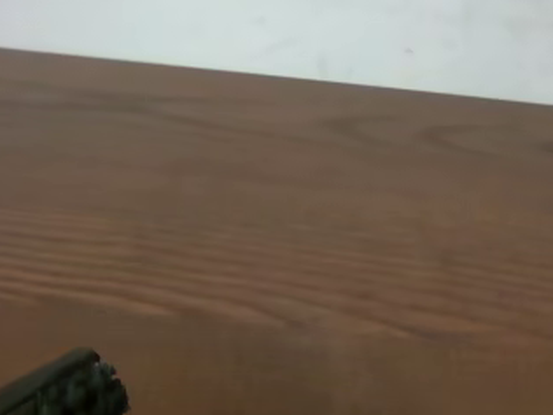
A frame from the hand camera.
Figure out the depth difference between point [324, 72] and the closer point [11, 219]
1. 0.19m 2. 0.41m 3. 0.09m 4. 0.04m
1
Estimate depth: point [172, 188].
1. 0.26m 2. 0.44m 3. 0.16m 4. 0.74m
2
What's the depth to point [433, 249]?
1. 0.17m 2. 0.38m
2
Check if point [550, 400] is closer to camera than point [268, 314].
1. Yes 2. No
1
Does the gap between the lens and point [133, 253] exceed 0.3m?
1. Yes 2. No
1
Based on this photo, what's the distance between point [11, 219] and point [324, 72]?
1. 0.70m 2. 0.33m
2
